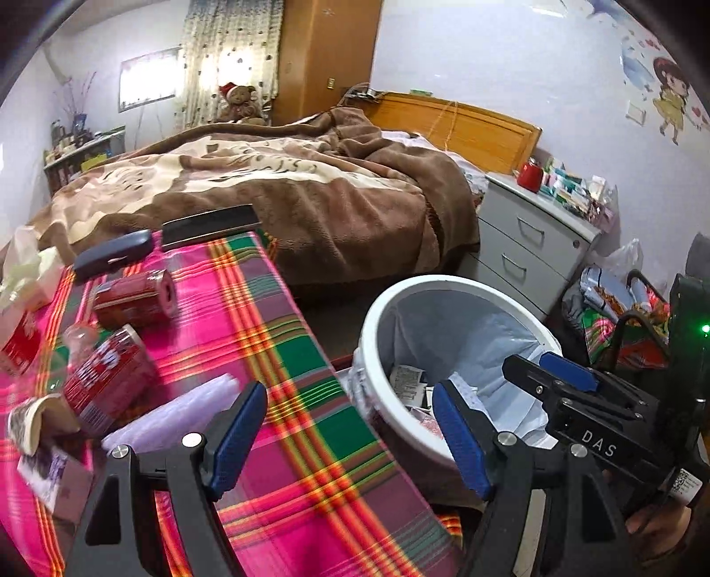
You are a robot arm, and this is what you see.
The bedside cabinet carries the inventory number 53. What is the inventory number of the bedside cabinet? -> Number 53
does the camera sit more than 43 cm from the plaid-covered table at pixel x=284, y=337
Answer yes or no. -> No
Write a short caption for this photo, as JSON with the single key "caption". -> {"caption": "A bedroom with a plaid-covered table, a lined waste bin and a bed, seen past black and blue grippers"}
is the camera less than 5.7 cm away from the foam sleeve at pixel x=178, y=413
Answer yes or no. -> No
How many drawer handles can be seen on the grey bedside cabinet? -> Two handles
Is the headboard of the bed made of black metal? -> No, the headboard is light brown and looks like wood.
